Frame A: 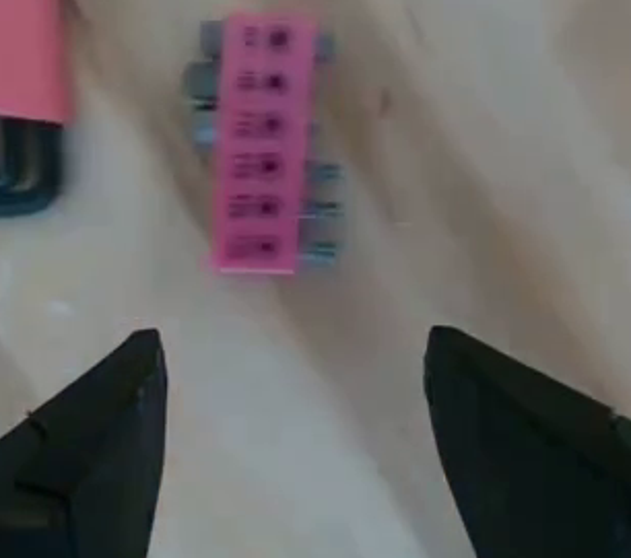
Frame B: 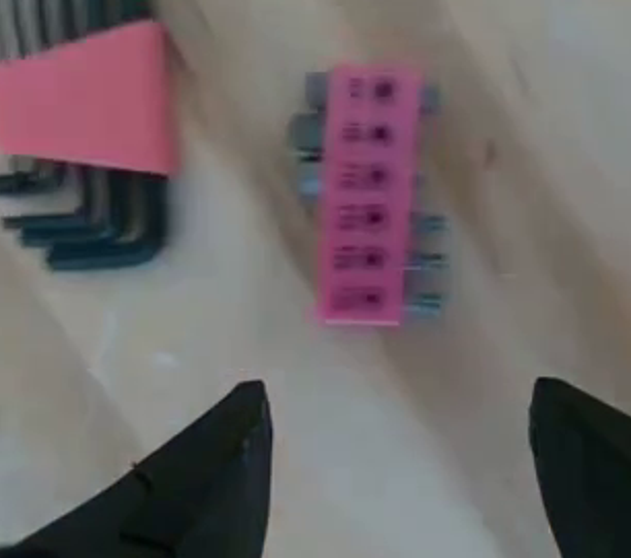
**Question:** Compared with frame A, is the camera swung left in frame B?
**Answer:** Yes.

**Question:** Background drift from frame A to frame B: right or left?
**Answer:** Right.

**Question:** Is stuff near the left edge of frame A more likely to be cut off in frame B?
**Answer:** No.

